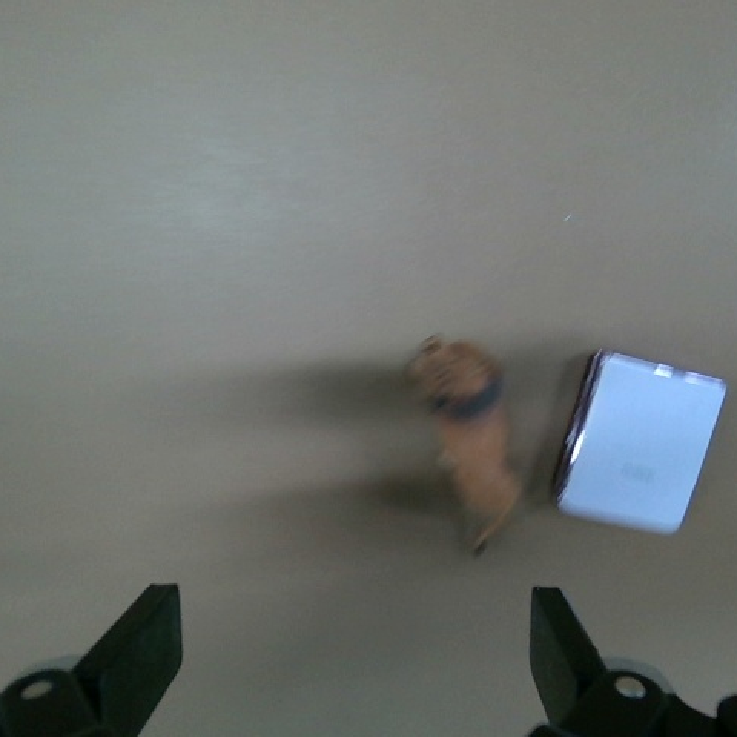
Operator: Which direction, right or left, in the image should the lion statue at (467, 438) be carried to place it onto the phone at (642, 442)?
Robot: right
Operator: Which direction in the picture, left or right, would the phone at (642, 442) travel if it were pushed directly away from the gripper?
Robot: right
